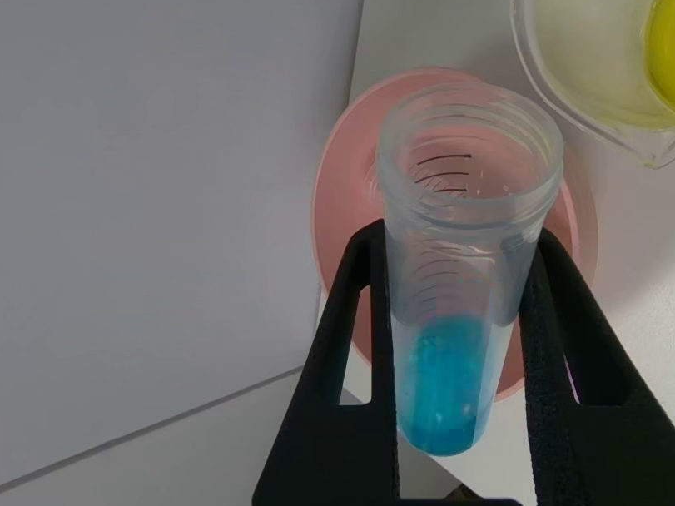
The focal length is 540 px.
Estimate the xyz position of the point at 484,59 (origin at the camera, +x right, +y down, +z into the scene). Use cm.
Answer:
(7.9, -10.4, 28.2)

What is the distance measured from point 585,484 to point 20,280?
0.275 meters

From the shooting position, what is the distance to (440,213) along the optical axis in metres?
0.094

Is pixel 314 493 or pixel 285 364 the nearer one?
pixel 314 493

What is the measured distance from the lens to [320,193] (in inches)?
11.19

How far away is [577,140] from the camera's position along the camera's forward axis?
0.839ft

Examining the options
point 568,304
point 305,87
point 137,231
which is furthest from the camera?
point 305,87

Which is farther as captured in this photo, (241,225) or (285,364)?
(285,364)

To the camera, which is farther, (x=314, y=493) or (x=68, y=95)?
(x=68, y=95)

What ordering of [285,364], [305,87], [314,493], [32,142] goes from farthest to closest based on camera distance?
[285,364]
[305,87]
[32,142]
[314,493]

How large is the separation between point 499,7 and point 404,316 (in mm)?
220

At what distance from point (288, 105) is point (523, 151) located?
242mm

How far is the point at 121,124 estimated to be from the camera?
0.273m

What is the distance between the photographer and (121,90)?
0.267 meters

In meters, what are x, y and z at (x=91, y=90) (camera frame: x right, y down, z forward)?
(-0.110, -0.074, 0.259)

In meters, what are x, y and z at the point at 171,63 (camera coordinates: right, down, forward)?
(-0.080, -0.093, 0.277)

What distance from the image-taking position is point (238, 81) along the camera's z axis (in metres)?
0.304

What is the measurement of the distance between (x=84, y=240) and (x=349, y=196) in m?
0.134

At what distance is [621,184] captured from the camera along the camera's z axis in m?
0.244

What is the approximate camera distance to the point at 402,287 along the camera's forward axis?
0.112m

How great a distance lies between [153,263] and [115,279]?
2.1 centimetres

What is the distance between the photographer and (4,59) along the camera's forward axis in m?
0.233

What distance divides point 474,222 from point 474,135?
31 mm
